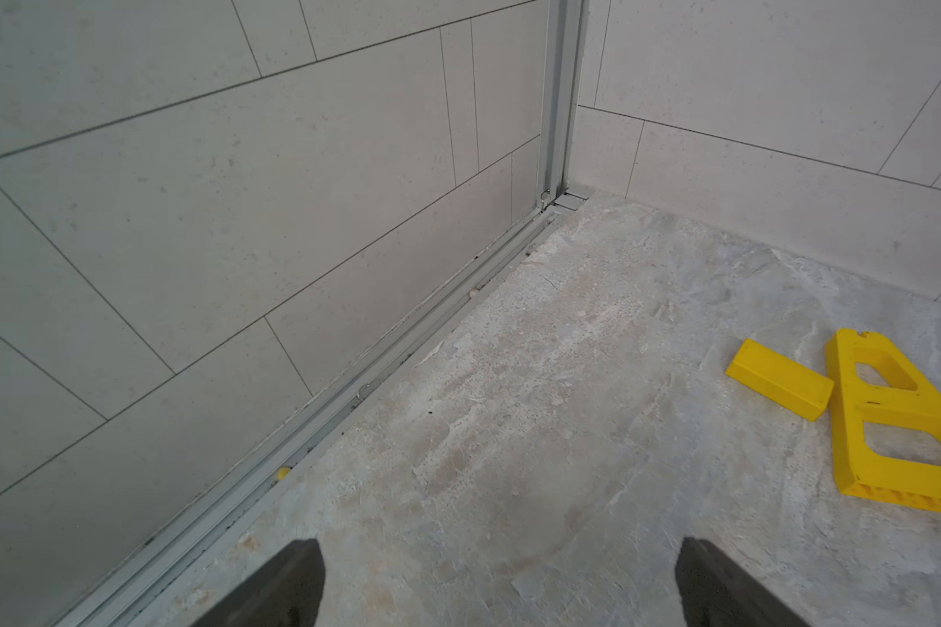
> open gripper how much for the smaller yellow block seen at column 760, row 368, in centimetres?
3.1 centimetres
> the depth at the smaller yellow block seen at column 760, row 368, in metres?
0.270 metres
